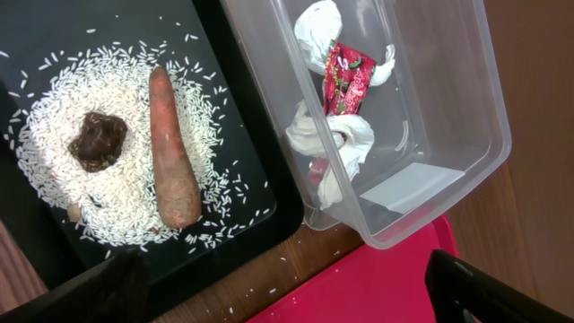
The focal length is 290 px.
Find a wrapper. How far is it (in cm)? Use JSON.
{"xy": [348, 76], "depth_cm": 28.0}
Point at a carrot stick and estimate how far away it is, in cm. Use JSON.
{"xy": [175, 147], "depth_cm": 22.5}
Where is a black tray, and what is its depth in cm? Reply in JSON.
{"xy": [45, 36], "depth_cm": 20.8}
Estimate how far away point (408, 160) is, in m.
0.347
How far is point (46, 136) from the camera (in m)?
0.212
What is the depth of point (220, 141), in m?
0.264
